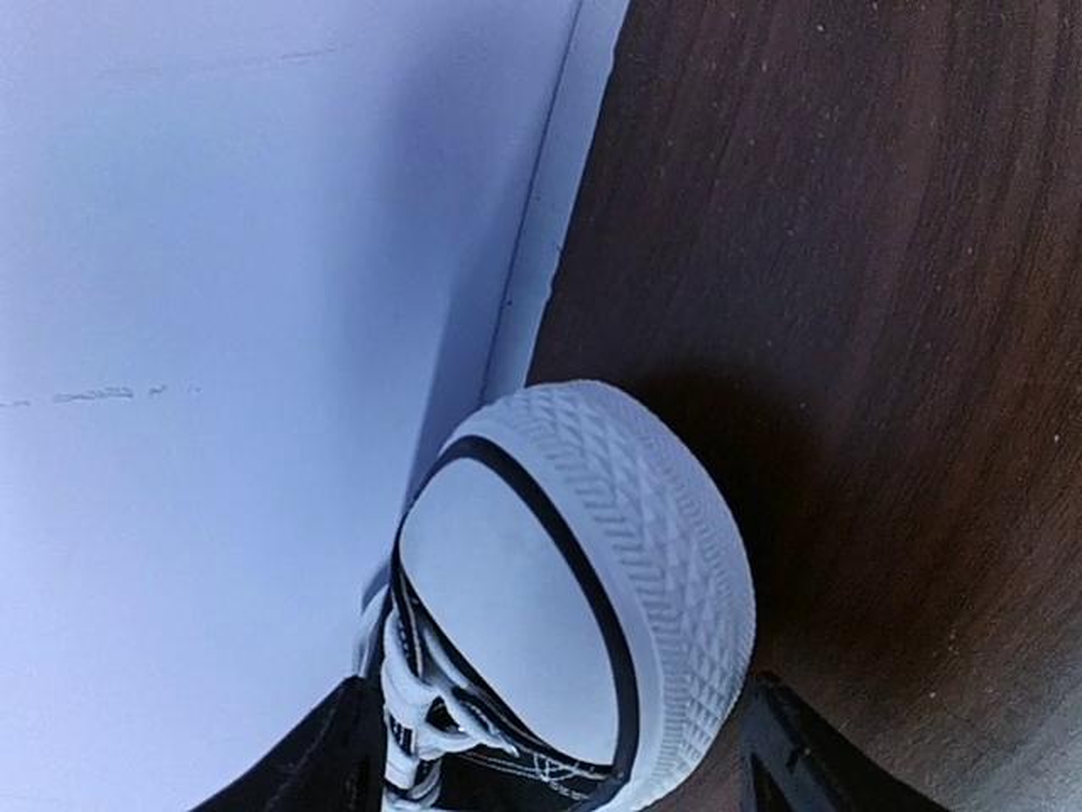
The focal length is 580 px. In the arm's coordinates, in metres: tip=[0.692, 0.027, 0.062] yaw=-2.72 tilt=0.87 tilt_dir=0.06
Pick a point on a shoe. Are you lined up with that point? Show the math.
Shoe: at (558, 635)
Where the gripper would land if lowered straight down: (559, 709)
Offset right in the image ≈ 0.006 m
Offset up in the image ≈ 0.021 m
Image right, in the arm's axes = (cos(yaw), sin(yaw)) = (cos(-2.72), sin(-2.72)) = (-0.912, -0.409)
Image up, in the arm's axes = (-sin(yaw), cos(yaw)) = (0.409, -0.912)
Move = offset right · image right + offset up · image up = 0.006 · (-0.912, -0.409) + 0.021 · (0.409, -0.912) = (0.003, -0.022) m
Target = tip + move = (0.692, 0.027) + (0.003, -0.022) = (0.695, 0.005) m
Length of the move = √(0.003² + (-0.022)²) = 0.022 m
Lined up (within 0.02 m)? 0.022 ≥ 0.02, so no
